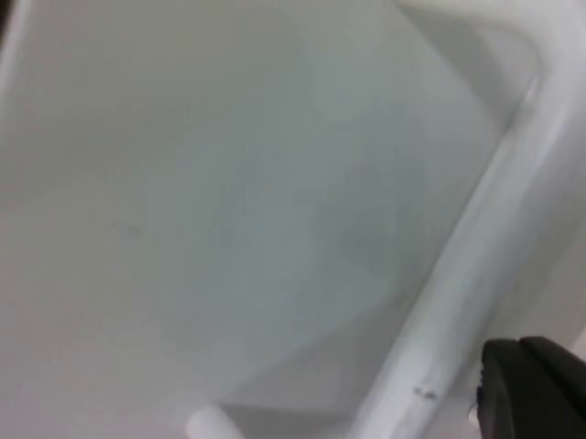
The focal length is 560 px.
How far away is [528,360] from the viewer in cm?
10.7

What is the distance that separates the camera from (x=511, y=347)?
0.114m

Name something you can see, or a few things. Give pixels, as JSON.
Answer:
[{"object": "white bar handle", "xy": [458, 284]}]

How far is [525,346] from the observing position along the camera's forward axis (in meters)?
0.115

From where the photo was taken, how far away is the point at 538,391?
0.312ft

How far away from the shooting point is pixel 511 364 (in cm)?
10.6
